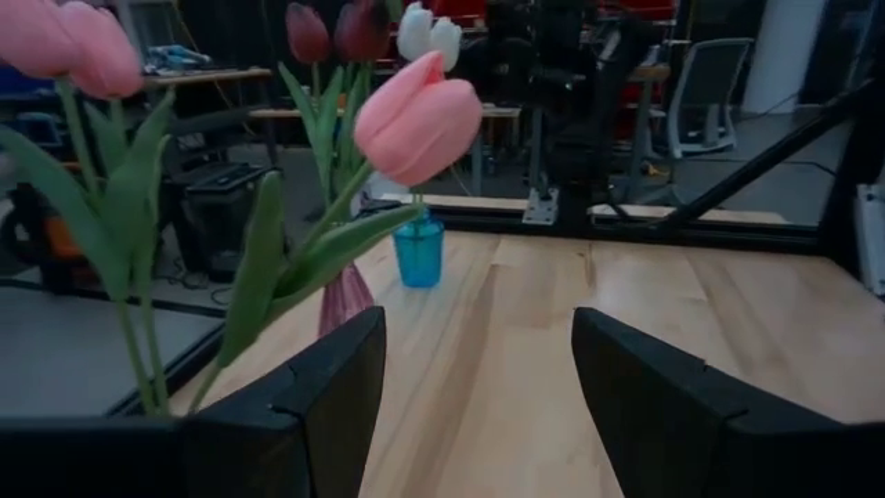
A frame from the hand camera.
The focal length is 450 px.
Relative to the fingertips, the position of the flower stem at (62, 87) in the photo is higher.
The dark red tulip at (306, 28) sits 34.6 centimeters from the gripper's fingertips.
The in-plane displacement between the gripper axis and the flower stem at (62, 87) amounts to 19.5 centimeters to the left and 5.7 centimeters up.
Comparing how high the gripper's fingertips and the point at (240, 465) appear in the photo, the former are higher.
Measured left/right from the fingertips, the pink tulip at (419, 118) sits 1.9 centimeters to the left.
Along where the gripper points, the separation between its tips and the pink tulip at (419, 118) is 6.1 centimeters.
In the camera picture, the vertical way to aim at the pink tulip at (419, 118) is up.
